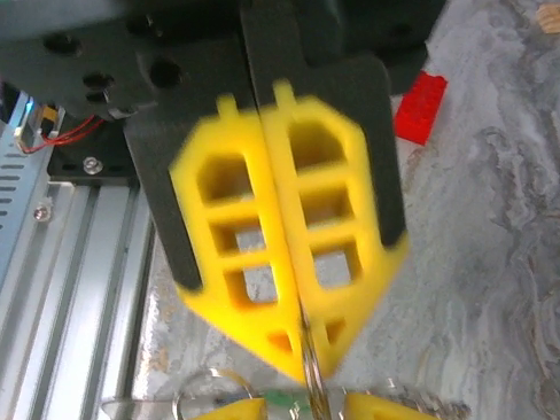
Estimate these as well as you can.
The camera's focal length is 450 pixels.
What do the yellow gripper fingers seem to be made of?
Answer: Plastic, possibly 3D-printed
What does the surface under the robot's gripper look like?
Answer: It is a grey, marble-patterned surface with swirling veins.
Is the spot at (72, 261) inside 40 cm of the manipulator's finger tips?
Answer: Yep.
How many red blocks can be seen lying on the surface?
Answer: There is one red block on the surface.
